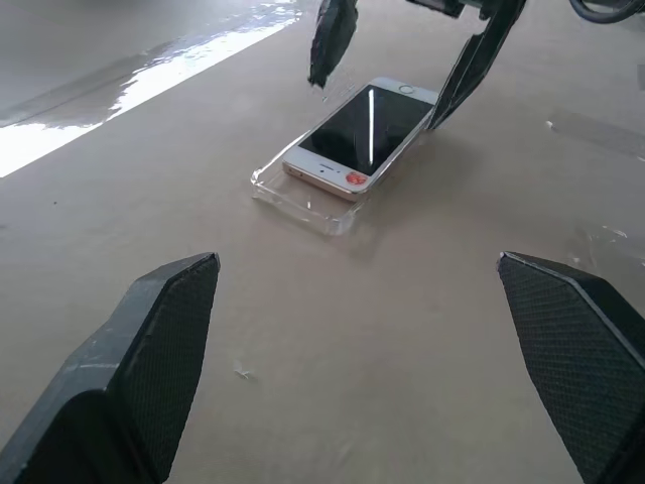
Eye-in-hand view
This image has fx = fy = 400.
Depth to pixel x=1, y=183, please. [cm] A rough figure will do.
20 cm
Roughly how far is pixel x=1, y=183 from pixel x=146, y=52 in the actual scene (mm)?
174 mm
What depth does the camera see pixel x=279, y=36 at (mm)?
367 mm
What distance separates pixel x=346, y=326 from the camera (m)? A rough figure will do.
0.17 m
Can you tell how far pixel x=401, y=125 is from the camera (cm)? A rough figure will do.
27 cm
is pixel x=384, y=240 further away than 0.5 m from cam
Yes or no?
No
